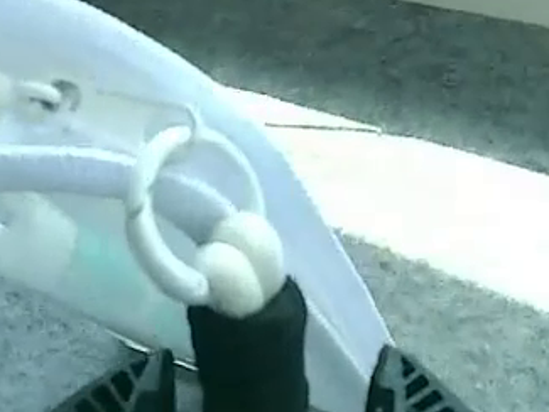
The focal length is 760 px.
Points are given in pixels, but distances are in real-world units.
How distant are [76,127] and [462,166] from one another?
27.1 centimetres

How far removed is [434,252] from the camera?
33.2 cm

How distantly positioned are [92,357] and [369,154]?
16.7cm

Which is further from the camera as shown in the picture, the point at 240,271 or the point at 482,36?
the point at 482,36

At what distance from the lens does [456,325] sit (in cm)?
30.4

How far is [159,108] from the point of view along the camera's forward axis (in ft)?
0.407

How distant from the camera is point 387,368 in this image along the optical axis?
12.5 cm

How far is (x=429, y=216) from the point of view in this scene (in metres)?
0.347

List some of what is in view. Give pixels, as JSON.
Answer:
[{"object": "white ring", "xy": [181, 210]}]

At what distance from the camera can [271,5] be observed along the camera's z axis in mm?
491

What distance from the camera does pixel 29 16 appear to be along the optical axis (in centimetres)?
12.5

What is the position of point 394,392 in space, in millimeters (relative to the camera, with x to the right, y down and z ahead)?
(18, 28, 117)

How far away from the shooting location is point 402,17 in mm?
464

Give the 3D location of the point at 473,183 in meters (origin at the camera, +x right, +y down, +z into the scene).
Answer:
(0.092, -0.010, 0.359)

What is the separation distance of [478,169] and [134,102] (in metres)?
0.269

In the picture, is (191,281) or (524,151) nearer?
(191,281)

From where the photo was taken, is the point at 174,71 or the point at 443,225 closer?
the point at 174,71

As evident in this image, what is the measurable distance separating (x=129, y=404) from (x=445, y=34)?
37.9cm
